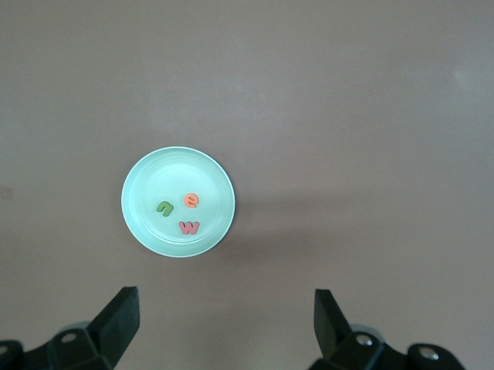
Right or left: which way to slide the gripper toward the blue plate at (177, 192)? left
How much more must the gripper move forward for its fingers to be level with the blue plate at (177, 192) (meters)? 0.381
